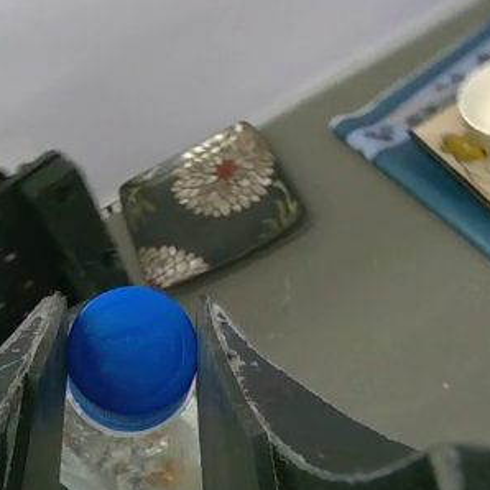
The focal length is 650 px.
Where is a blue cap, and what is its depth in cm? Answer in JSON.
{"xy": [132, 336], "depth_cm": 14.1}
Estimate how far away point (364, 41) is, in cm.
88.6
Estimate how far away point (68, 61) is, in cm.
77.3
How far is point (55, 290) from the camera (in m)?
0.263
